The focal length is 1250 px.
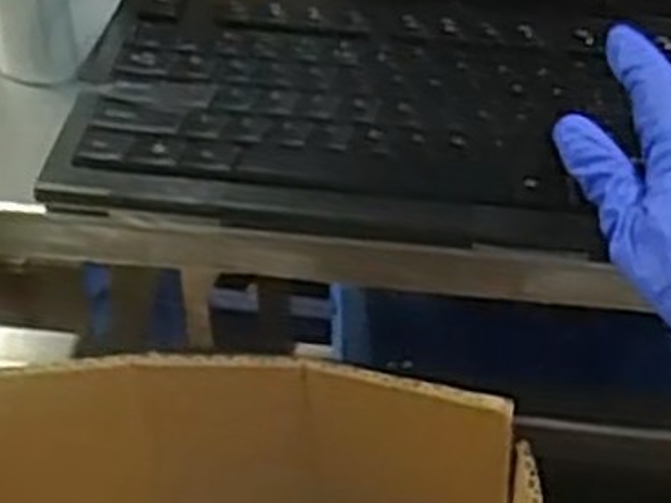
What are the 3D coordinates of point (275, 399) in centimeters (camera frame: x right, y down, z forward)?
(-2.2, 5.4, 46.2)

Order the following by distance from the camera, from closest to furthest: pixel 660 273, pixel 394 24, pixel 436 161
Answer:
pixel 660 273
pixel 436 161
pixel 394 24

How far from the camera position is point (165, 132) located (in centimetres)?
55.7

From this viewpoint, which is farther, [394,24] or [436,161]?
[394,24]

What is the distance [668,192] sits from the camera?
453mm

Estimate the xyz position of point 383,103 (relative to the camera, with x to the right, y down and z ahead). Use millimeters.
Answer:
(21, -67, 560)

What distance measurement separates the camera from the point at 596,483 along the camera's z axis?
27.29 inches

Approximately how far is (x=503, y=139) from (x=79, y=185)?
0.598ft

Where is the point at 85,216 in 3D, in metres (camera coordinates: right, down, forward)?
(-0.108, -0.015, 0.552)

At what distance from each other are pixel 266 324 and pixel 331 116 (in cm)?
129.1

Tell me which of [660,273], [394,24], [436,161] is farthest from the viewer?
[394,24]

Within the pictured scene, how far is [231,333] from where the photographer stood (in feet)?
6.180

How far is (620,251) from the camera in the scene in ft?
1.507

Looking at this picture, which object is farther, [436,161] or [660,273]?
[436,161]

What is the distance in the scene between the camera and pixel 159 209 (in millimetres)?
539

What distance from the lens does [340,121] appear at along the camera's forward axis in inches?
21.83

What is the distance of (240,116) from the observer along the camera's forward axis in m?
0.560

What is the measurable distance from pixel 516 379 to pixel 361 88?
1.914 feet

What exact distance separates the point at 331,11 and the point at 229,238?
13.5 centimetres

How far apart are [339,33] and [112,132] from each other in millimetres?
117

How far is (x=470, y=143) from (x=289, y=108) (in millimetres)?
84

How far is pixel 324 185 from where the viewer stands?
53.3 cm
